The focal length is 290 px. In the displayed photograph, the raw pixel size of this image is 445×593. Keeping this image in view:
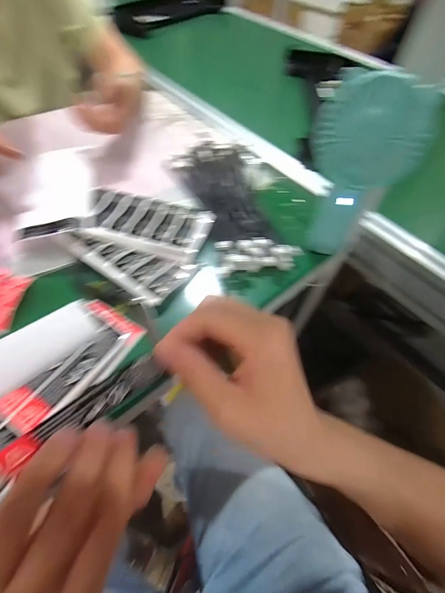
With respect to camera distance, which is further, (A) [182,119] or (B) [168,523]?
(B) [168,523]

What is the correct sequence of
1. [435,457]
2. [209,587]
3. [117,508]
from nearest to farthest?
1. [117,508]
2. [209,587]
3. [435,457]

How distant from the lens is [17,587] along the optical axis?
123mm

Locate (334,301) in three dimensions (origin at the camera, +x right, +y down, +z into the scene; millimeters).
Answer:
(436, 19, 1133)

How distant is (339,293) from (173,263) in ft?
3.041

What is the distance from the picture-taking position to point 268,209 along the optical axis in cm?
44.8

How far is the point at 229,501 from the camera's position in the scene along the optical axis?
1.377 ft

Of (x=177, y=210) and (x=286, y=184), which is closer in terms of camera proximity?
(x=177, y=210)

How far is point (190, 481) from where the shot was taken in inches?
18.11

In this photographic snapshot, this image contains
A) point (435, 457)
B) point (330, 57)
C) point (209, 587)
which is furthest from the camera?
point (330, 57)

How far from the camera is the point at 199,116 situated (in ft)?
2.053

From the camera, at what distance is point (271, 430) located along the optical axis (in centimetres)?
16.5

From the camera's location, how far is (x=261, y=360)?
0.158 meters

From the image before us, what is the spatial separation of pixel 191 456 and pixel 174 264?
320mm

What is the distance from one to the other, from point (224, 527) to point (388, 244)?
469 mm

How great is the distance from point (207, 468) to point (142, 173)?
478mm

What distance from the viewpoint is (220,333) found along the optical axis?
6.75 inches

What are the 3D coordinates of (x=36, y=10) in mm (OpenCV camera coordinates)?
(-352, -540, 549)

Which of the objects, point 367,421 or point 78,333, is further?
point 367,421

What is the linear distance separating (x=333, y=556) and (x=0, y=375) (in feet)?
1.535

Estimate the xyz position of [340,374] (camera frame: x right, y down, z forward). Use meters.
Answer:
(0.414, 0.273, 1.023)

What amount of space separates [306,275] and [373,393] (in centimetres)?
68.1

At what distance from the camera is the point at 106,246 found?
1.242ft
